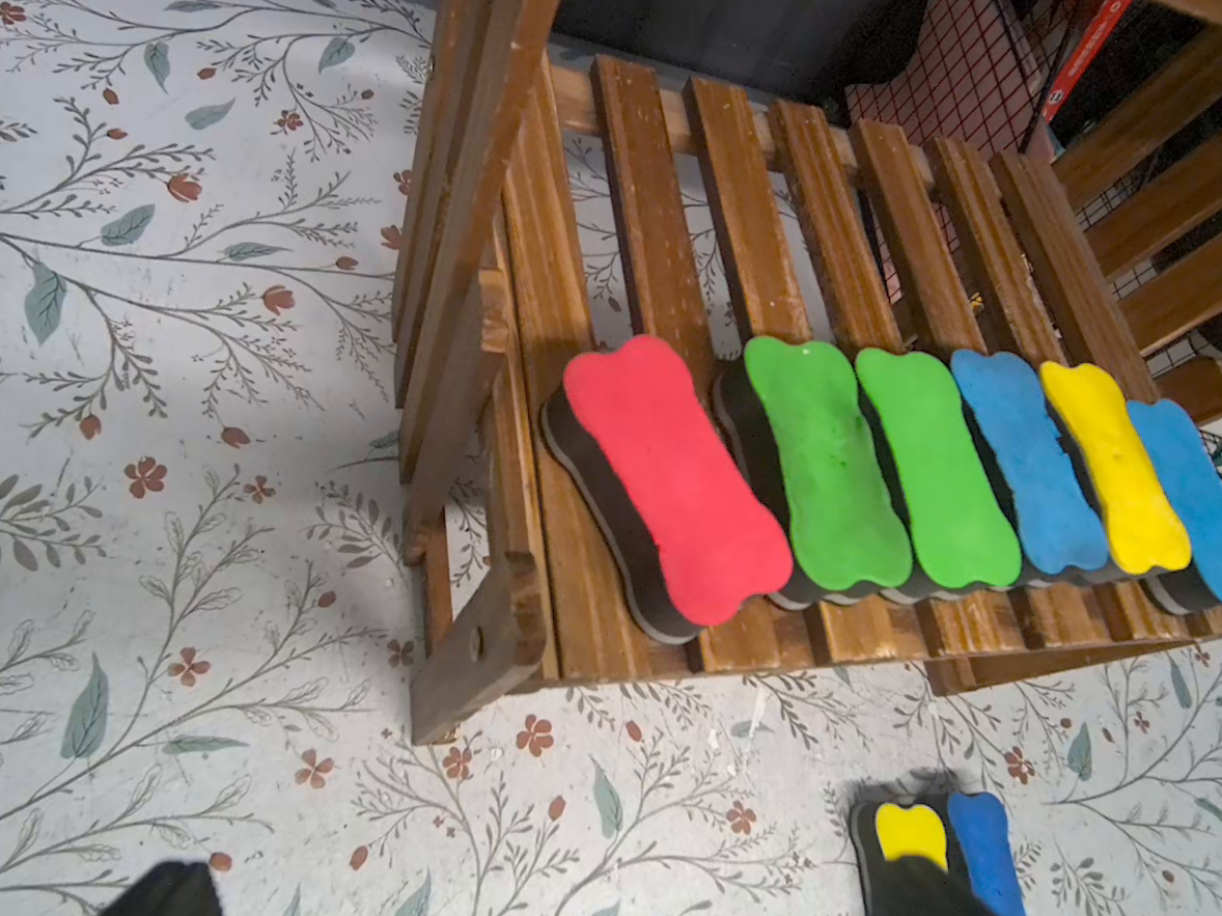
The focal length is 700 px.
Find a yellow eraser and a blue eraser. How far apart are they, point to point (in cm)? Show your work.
Yellow eraser: at (1146, 531), depth ~ 21.4 cm
Blue eraser: at (1063, 535), depth ~ 20.3 cm
Difference across the image ~ 3.4 cm
Depth difference = 21.4 - 20.3 = 1.1 cm
Distance = sqrt(difference across the image**2 + depth difference**2) = sqrt(3.4**2 + 1.1**2) = 3.6 cm
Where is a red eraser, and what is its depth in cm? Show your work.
Location: (717, 535)
Edge pixels: (591, 354), (739, 607)
Span in pixels = sqrt((739 - 591)**2 + (607 - 354)**2) = 293 px
Real span ~ 6.9 cm
Distance = focal length * real span / span in pixels = 700 * 6.9 / 293 = 16.5 cm
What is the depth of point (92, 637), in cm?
26.9
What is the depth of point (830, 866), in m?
0.324
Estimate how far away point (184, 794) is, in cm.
25.9
